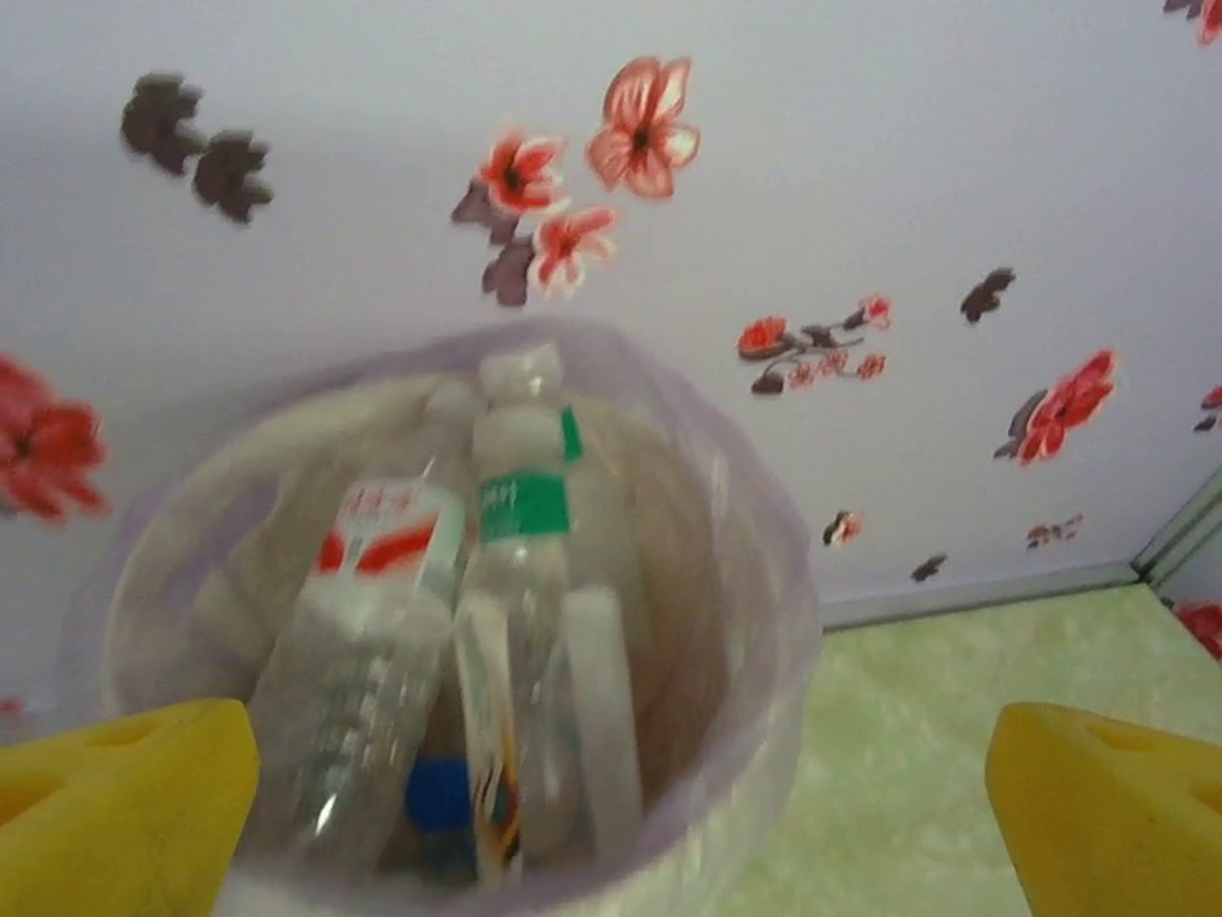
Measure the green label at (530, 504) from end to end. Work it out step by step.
Real size ~ 3.7 cm
Edge pixels: (481, 510), (566, 500)
Size in the image = sqrt((566 - 481)**2 + (510 - 500)**2) = 86 px
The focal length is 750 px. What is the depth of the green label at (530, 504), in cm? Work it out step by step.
Distance = focal length * real size / size in the image = 750 * 3.7 / 86 = 32.3 cm
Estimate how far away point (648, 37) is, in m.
0.339
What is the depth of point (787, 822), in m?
0.550
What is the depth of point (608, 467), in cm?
41.4
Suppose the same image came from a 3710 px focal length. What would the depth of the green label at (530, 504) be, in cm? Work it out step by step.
Distance = focal length * real size / size in the image = 3710 * 3.7 / 86 = 159.6 cm
